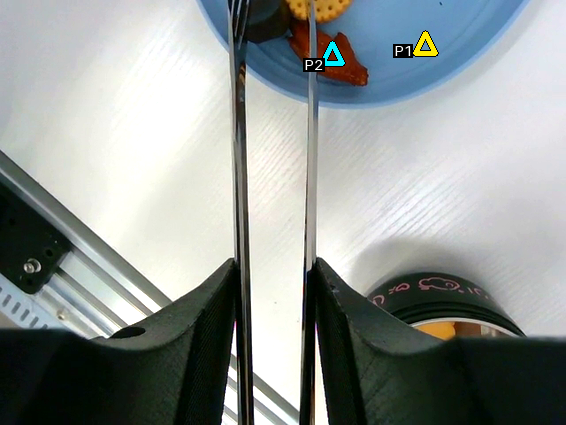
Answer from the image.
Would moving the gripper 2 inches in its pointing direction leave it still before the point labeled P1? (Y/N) Y.
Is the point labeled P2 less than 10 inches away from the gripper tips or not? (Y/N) Y.
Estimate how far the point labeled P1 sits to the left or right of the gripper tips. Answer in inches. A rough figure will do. 4 inches to the right.
